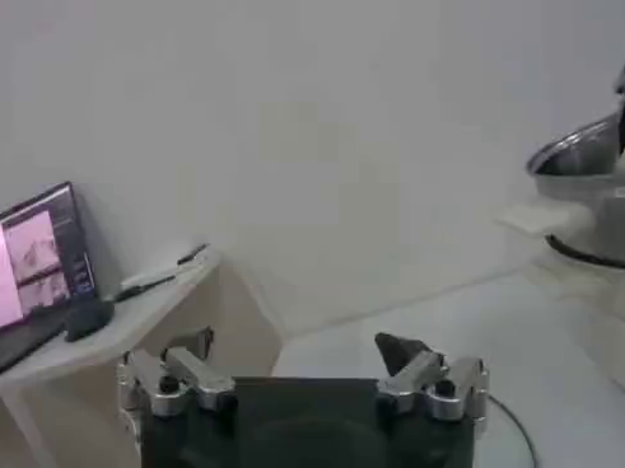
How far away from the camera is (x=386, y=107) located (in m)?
0.69

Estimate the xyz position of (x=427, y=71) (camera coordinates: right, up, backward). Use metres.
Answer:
(0.175, 0.251, -0.666)

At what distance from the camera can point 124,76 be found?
756 millimetres

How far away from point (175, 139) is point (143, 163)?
8.6cm

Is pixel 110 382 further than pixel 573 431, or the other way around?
pixel 110 382

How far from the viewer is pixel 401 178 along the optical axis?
2.348 feet

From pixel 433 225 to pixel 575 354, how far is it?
0.29 meters

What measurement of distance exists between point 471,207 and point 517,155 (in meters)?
0.10

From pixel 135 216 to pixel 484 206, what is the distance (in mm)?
645

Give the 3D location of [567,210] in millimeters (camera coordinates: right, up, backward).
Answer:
(200, 19, -350)

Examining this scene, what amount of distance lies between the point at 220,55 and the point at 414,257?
0.49m

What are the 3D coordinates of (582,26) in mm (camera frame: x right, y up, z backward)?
(371, 288, -615)

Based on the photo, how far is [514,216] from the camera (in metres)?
0.39

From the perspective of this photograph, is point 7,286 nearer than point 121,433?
Yes

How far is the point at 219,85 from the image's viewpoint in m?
0.73

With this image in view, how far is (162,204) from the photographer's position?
0.81m

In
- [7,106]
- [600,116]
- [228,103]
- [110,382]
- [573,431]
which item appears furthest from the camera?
[110,382]

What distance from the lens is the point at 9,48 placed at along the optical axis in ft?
2.57

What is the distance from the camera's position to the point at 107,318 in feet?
1.95

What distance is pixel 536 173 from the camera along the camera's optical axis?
1.307ft

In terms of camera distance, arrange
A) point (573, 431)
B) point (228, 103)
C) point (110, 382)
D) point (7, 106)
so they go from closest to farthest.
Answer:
1. point (573, 431)
2. point (228, 103)
3. point (7, 106)
4. point (110, 382)

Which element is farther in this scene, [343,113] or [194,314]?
[194,314]

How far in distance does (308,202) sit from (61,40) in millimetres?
569
